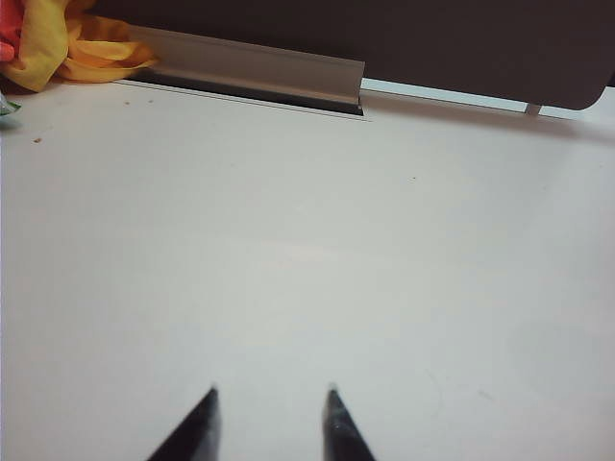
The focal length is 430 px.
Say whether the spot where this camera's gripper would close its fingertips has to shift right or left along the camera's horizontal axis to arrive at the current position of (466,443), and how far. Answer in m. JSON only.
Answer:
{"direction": "right", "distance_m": 0.091}

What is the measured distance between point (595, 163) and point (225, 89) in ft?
1.811

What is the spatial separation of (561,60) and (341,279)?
63.1 cm

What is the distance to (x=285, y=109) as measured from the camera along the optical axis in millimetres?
630

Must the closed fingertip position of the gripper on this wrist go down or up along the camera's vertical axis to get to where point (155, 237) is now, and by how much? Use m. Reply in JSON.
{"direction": "up", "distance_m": 0.033}

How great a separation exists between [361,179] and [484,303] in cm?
20.3

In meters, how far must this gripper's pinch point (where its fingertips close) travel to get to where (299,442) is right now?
0.149

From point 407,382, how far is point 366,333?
0.042 m

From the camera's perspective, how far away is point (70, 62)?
584mm

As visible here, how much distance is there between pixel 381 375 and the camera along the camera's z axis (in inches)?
10.56

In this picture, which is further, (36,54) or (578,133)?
(578,133)

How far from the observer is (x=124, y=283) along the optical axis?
300mm

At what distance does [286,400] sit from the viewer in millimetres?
245

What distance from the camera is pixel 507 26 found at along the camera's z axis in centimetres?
68.9

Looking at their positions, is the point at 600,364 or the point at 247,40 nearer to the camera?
the point at 600,364

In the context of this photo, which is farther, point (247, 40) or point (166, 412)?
point (247, 40)

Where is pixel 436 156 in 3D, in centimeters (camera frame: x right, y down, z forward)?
(15.8, -9.9, 56.9)

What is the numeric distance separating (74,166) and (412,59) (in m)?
0.542

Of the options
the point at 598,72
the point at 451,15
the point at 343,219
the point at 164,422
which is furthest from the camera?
the point at 598,72

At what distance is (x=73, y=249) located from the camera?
32.2cm

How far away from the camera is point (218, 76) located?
0.707 m

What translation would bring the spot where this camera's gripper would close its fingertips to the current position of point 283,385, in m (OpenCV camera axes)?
(-0.009, 0.051, 0.157)

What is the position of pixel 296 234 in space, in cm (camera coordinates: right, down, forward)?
(-1.7, 0.3, 37.8)

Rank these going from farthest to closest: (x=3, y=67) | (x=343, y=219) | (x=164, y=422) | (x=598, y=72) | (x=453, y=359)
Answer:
(x=598, y=72)
(x=3, y=67)
(x=343, y=219)
(x=453, y=359)
(x=164, y=422)

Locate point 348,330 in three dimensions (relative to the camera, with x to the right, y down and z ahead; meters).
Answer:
(0.022, 0.067, 0.295)

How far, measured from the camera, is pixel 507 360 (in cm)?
29.3

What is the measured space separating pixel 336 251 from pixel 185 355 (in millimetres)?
154
